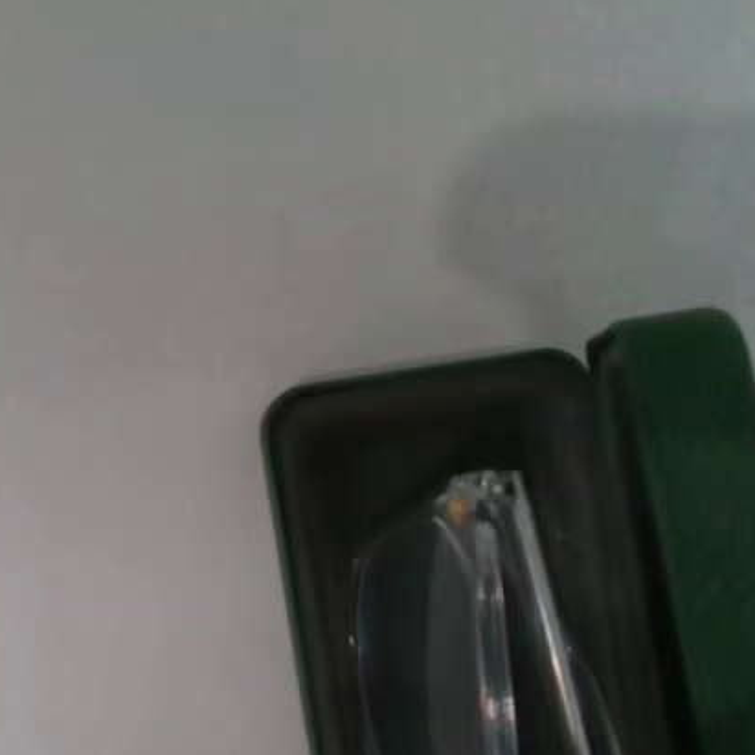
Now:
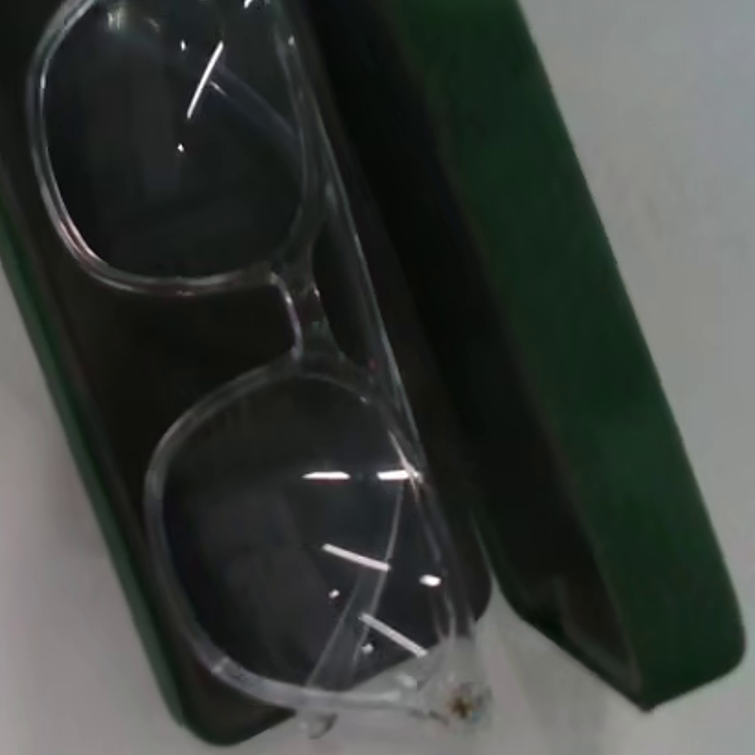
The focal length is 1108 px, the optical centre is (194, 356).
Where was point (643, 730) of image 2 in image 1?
out of view
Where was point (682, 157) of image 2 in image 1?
out of view
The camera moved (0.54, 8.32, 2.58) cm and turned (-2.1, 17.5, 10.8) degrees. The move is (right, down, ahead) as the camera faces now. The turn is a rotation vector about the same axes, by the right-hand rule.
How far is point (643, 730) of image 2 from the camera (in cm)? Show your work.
In image 1: out of view, so can't triangulate
Depth ≈ 23.2 cm
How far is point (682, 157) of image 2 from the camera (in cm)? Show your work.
In image 1: out of view, so can't triangulate
Depth ≈ 24.6 cm
